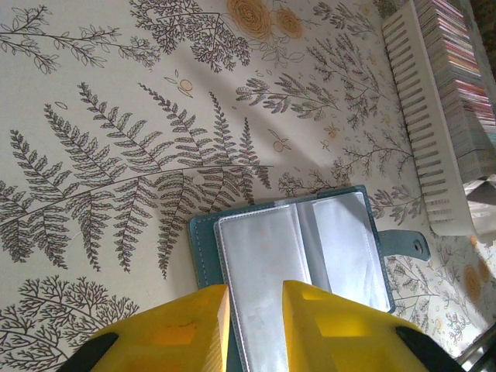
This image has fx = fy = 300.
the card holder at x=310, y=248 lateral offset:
Right 36 millimetres.
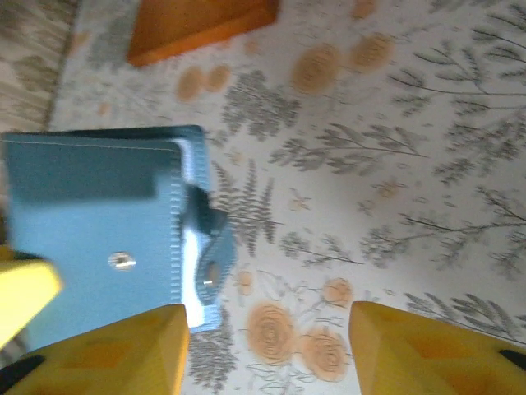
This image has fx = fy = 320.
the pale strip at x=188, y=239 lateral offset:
Left 33 millimetres.
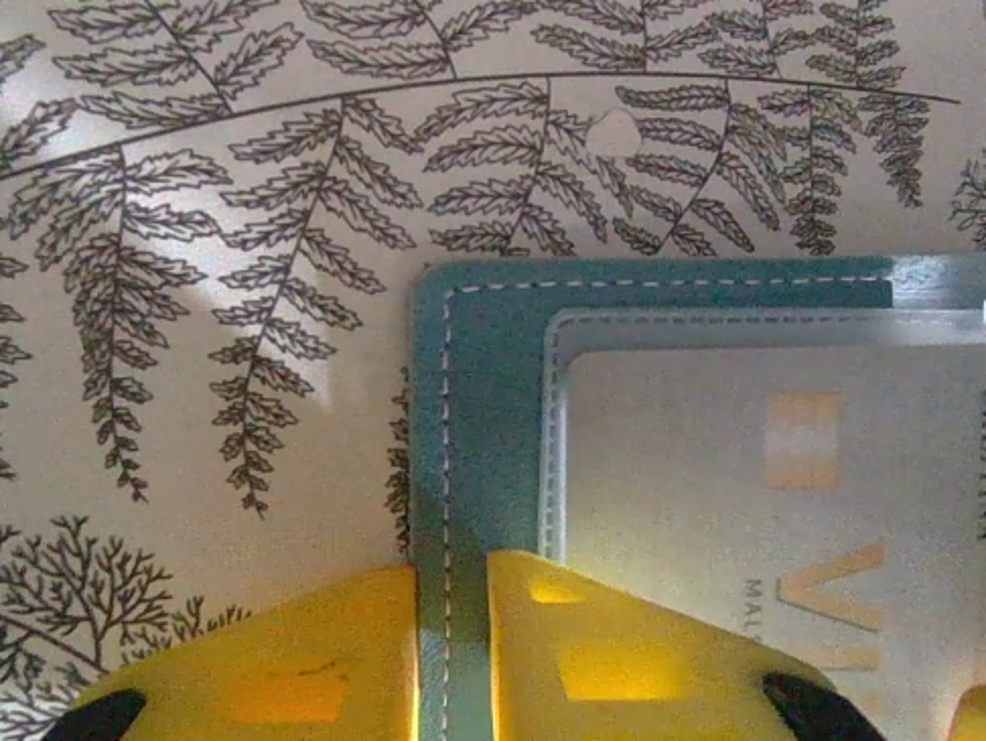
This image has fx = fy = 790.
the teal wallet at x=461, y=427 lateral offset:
Right 1 millimetre.
